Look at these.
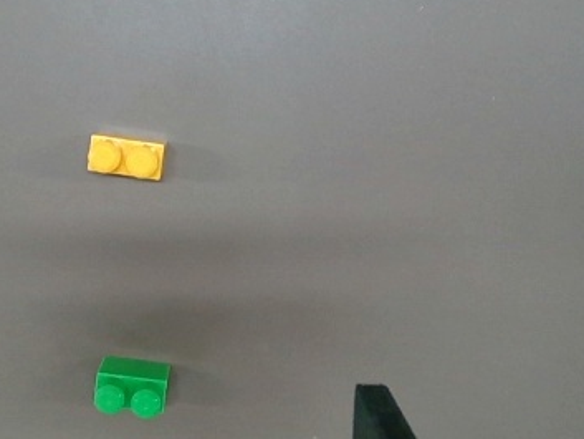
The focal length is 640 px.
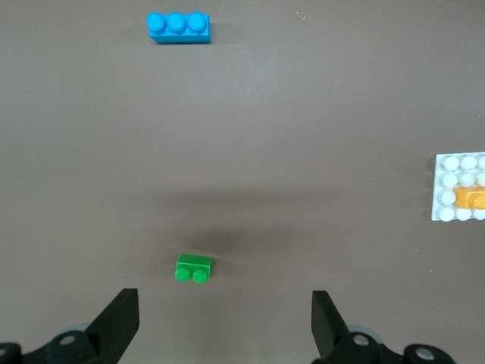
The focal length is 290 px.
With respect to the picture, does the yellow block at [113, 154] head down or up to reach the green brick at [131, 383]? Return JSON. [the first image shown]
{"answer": "down"}

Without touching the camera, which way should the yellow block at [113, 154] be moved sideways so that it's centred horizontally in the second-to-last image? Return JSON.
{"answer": "right"}

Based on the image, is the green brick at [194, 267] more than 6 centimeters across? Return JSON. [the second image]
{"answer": false}

